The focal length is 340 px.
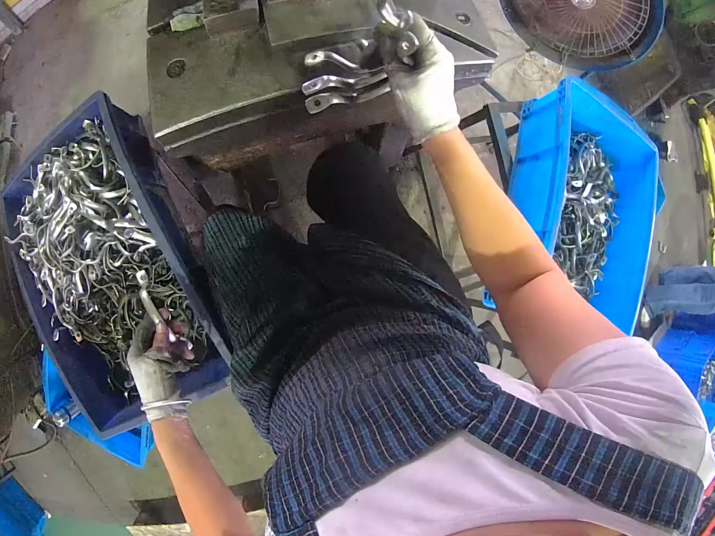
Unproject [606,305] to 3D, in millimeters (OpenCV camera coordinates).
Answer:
(557, 100, 605)

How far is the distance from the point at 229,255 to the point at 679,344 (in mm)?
2004

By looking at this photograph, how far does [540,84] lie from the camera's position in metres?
1.127

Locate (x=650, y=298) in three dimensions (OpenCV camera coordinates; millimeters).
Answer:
(1637, 227, 1355)

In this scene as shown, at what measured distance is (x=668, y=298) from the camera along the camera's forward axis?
1.274 metres

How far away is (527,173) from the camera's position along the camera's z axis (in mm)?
569

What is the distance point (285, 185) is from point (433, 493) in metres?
1.011

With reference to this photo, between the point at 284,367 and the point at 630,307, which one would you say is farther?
the point at 630,307

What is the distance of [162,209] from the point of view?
1.719 ft

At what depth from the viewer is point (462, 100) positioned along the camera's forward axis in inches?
46.46

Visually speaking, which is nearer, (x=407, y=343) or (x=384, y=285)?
(x=407, y=343)

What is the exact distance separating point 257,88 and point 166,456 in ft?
1.361

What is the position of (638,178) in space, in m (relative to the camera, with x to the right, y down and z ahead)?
(0.660, -0.197, 0.563)

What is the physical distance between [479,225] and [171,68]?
375 mm

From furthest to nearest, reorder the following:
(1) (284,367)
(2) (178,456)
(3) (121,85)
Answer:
1. (3) (121,85)
2. (1) (284,367)
3. (2) (178,456)

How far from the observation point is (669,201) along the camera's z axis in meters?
1.326

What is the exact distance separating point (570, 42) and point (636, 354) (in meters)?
0.846

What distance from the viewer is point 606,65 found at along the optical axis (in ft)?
2.051

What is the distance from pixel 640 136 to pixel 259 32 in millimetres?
760

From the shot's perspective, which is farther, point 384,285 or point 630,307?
point 630,307

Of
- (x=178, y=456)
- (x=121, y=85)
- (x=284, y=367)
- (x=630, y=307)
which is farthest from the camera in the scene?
(x=121, y=85)

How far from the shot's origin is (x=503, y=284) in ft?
1.058

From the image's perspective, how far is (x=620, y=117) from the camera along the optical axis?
0.481 metres
